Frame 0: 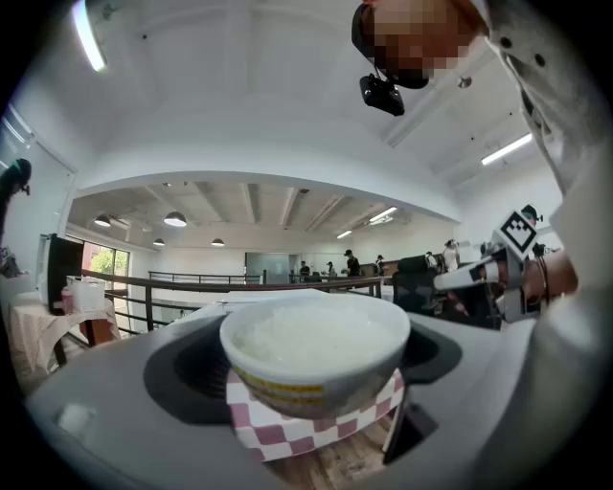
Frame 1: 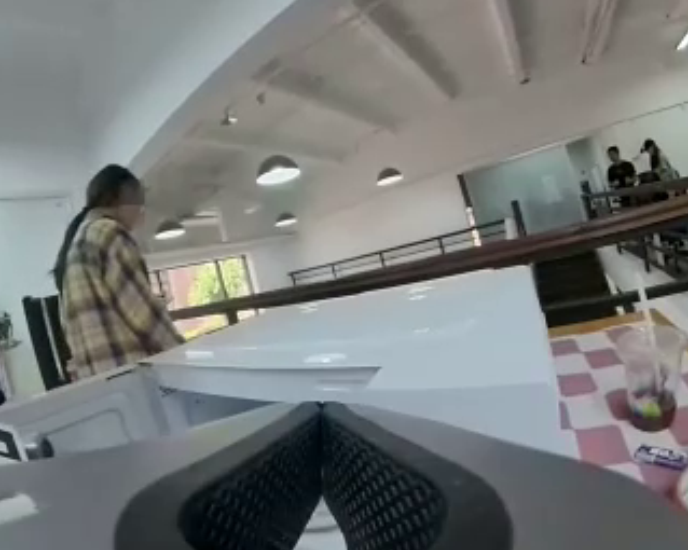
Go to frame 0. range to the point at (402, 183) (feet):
7.4
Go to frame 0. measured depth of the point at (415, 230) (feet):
15.8
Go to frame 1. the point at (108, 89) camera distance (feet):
7.5
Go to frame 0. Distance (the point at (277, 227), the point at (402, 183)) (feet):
17.2
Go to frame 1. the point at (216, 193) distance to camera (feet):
18.0
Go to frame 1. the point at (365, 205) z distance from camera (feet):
18.6
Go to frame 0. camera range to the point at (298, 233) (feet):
21.9
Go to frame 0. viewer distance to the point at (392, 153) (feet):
7.6
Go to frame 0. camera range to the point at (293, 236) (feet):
21.6
